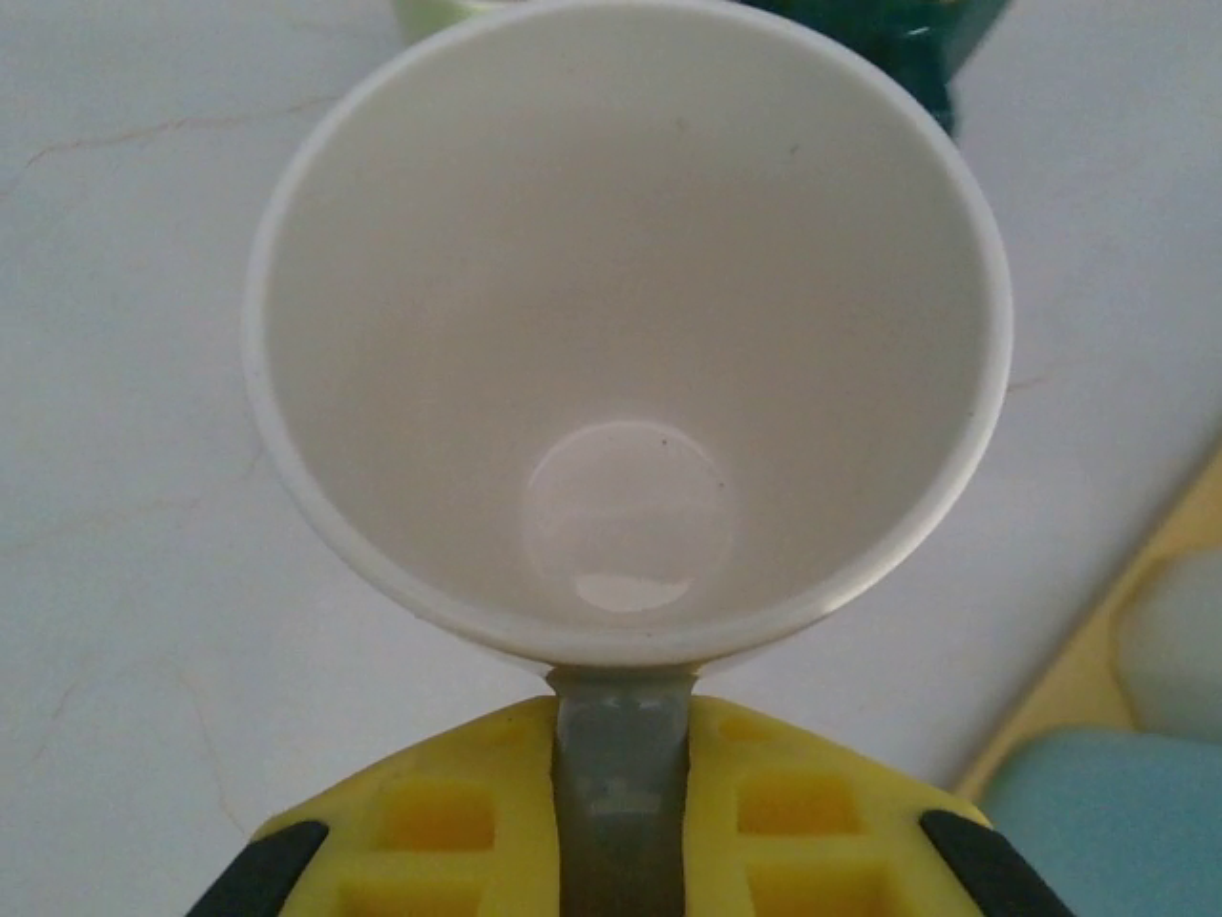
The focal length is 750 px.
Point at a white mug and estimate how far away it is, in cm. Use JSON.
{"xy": [631, 333], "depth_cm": 13.4}
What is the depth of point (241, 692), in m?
0.242
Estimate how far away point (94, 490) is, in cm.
25.7
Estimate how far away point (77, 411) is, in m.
0.264
